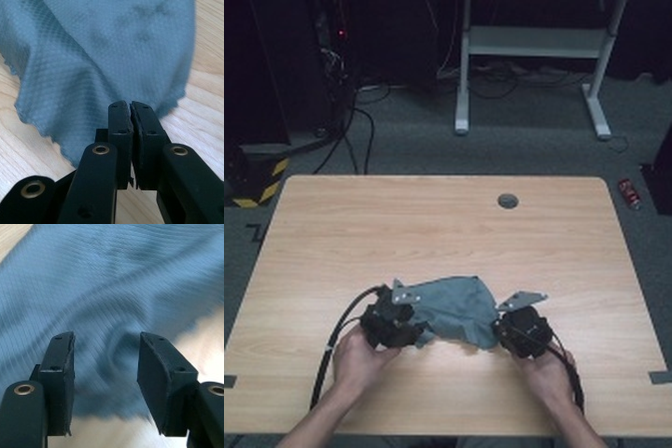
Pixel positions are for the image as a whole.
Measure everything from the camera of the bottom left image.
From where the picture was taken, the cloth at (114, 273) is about 0.156 metres away.
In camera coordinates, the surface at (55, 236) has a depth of 0.153 metres.
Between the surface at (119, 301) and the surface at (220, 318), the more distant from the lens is the surface at (220, 318).
